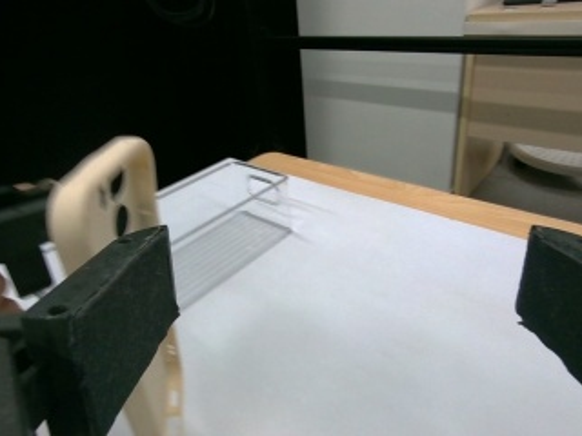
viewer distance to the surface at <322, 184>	62cm
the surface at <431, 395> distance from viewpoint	28cm
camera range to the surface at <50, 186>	23cm
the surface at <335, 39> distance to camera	128cm
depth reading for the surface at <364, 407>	28cm
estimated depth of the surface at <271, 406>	29cm
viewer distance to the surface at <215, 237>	49cm
